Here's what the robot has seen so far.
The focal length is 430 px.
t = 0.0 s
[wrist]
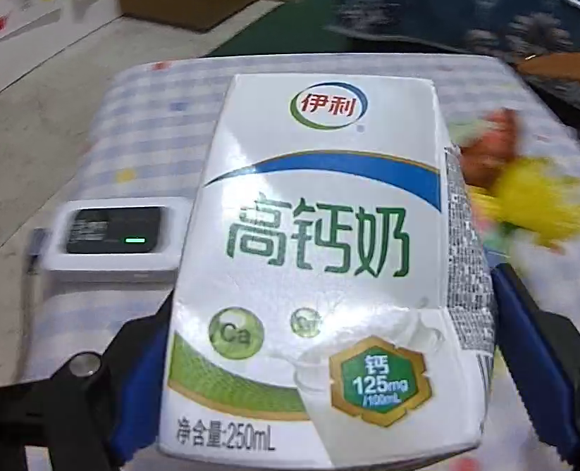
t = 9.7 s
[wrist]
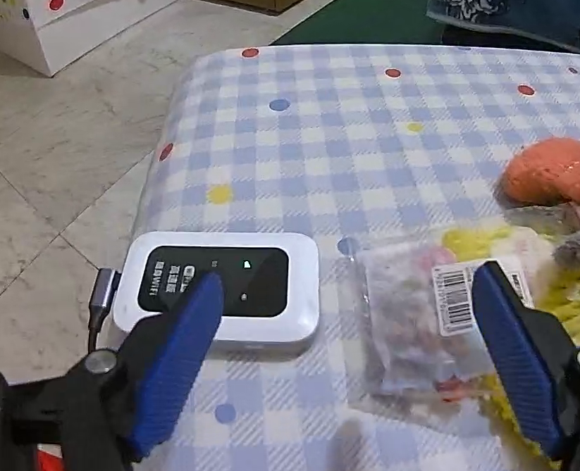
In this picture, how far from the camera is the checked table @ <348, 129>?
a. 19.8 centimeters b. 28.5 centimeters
b. 28.5 centimeters
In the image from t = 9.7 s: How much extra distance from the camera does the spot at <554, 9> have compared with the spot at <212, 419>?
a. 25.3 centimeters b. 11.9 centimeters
a. 25.3 centimeters
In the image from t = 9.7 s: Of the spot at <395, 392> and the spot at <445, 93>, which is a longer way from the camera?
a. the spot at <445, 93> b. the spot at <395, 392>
a. the spot at <445, 93>
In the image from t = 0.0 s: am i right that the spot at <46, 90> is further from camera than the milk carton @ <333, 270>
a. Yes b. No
a. Yes
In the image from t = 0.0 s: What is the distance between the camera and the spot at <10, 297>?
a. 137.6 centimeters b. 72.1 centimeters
b. 72.1 centimeters
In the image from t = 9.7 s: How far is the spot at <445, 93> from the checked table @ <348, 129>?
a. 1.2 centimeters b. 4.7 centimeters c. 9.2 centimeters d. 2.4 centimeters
c. 9.2 centimeters
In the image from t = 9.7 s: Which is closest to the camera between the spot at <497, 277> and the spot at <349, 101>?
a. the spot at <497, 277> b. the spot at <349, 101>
a. the spot at <497, 277>
